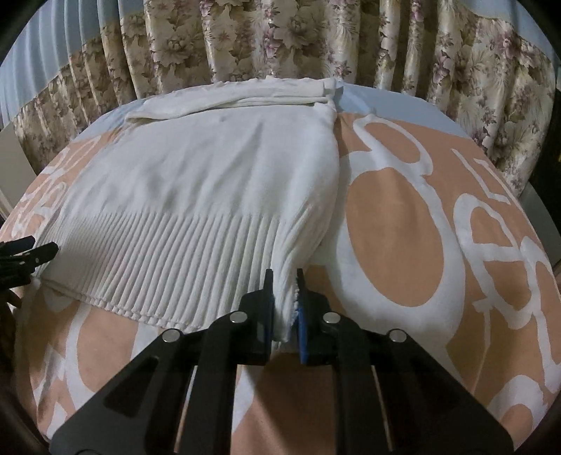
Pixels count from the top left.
Input: How far does the camera sit from the surface at (173, 367)? [centimetres]
Output: 5.0
Input: How far does the camera sit from the surface at (128, 350)? [centimetres]
Output: 9.1
Input: How far does the camera sit from the surface at (352, 155)? [centimetres]
Output: 21.4
